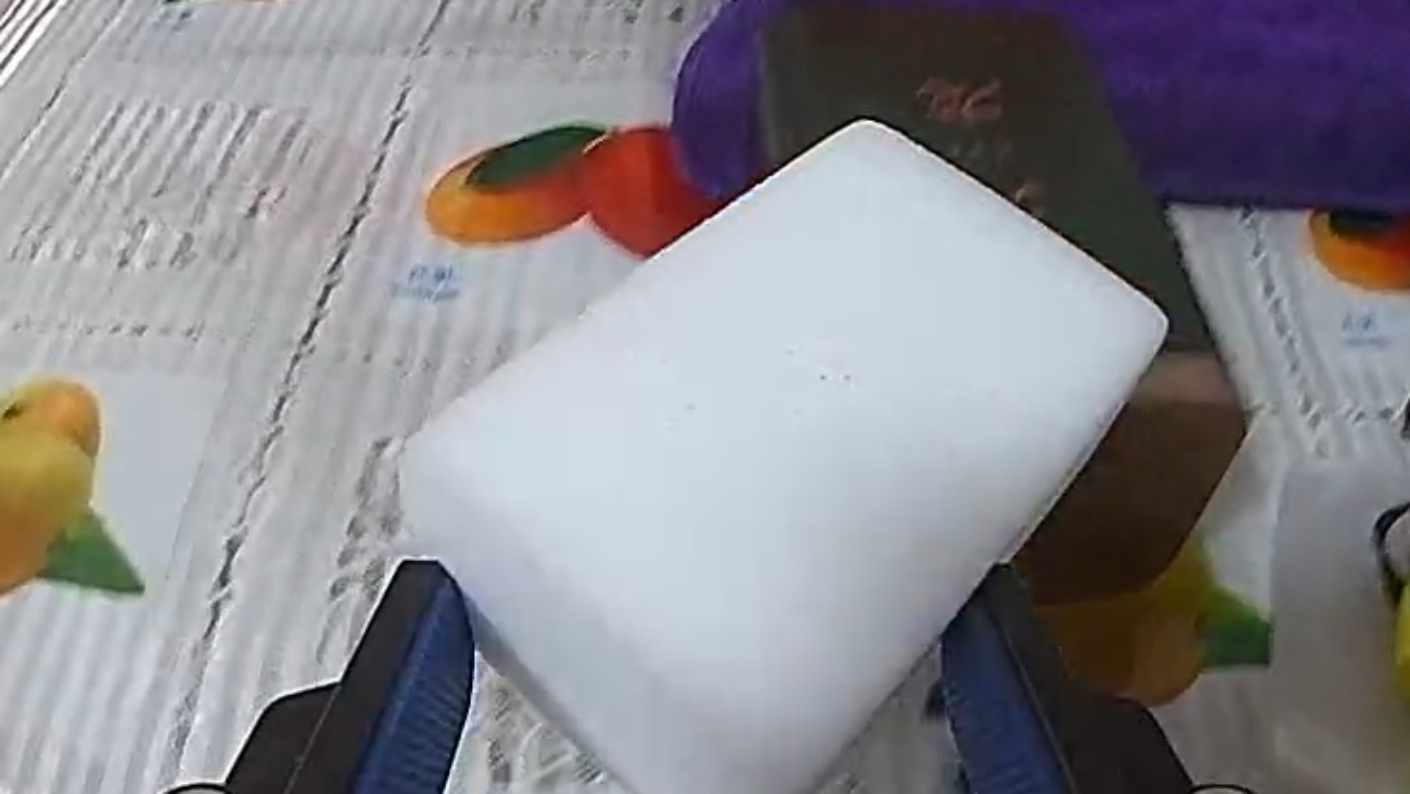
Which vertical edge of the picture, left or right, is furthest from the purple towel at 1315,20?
left

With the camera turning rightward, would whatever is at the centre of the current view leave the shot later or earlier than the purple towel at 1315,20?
earlier

